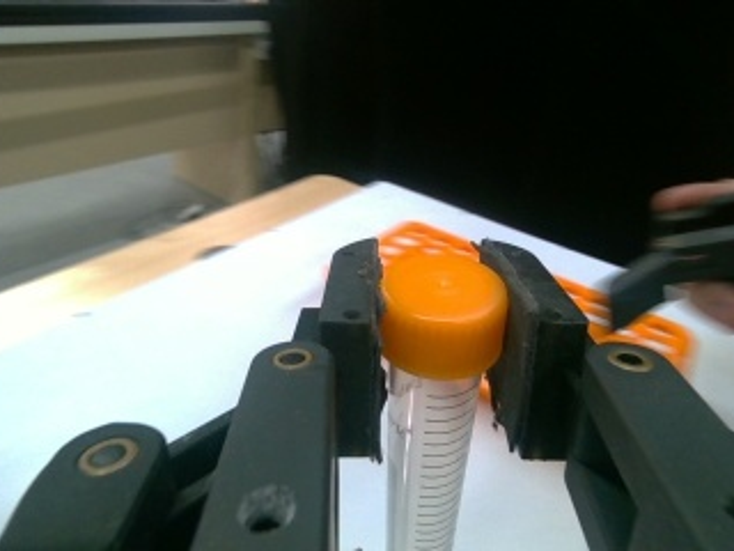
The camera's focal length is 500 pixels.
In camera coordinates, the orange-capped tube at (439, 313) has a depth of nine centimetres.
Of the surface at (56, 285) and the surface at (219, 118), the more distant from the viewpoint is the surface at (219, 118).
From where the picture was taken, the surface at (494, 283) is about ten centimetres away.
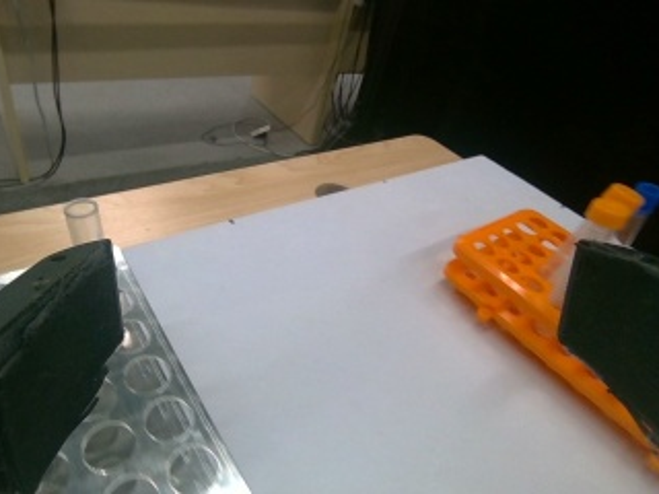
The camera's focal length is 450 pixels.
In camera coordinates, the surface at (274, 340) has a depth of thirty-one centimetres.
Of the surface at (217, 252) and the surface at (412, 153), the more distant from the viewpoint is the surface at (412, 153).
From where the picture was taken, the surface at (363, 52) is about one hundred eighty-one centimetres away.
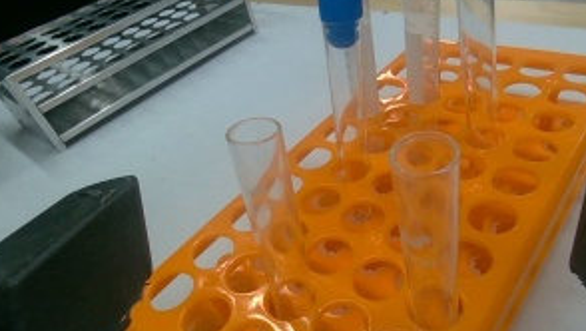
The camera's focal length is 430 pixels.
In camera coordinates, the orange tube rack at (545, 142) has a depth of eighteen centimetres.
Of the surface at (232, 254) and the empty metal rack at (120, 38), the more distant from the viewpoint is the empty metal rack at (120, 38).
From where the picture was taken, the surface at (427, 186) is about ten centimetres away.
